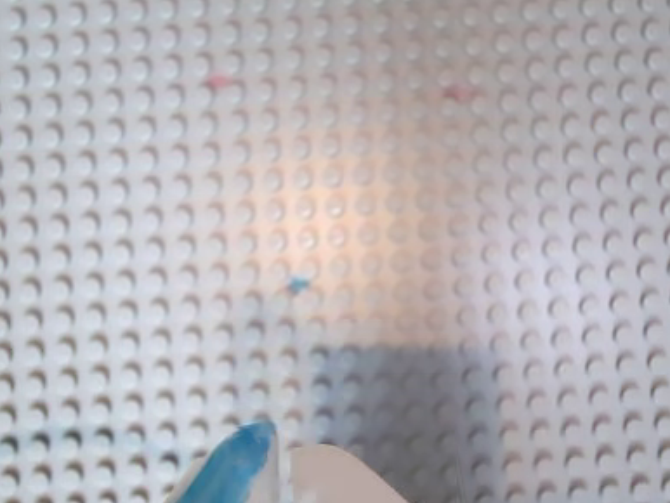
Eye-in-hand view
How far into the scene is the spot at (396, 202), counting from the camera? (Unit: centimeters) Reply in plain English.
The z-distance from the camera to the spot at (396, 202) is 24.0 cm.
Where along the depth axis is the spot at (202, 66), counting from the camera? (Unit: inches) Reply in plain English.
The camera sees the spot at (202, 66) at a depth of 9.7 in.
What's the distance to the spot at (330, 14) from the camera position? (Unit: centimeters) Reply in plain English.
Measured from the camera, the spot at (330, 14) is 24.9 cm away.
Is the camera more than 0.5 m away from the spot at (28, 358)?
nope
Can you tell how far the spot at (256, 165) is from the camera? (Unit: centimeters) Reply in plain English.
From the lens, the spot at (256, 165) is about 24.0 cm away.
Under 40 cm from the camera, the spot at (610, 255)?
yep
